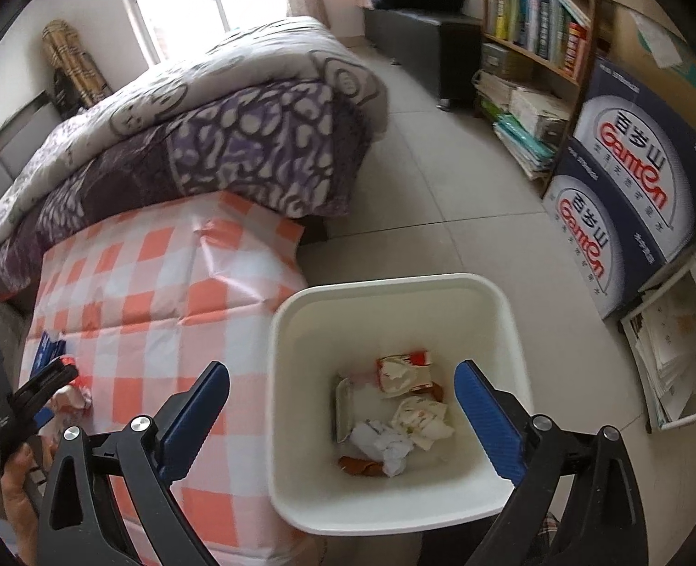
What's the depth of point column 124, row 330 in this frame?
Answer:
10.7 inches
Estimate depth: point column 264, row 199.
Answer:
17.2 inches
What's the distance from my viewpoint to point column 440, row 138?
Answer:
32.4 inches
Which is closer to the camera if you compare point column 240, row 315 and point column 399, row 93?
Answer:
Point column 240, row 315
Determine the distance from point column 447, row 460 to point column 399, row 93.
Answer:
51.7 inches
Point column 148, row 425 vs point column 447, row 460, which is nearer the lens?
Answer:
Point column 148, row 425
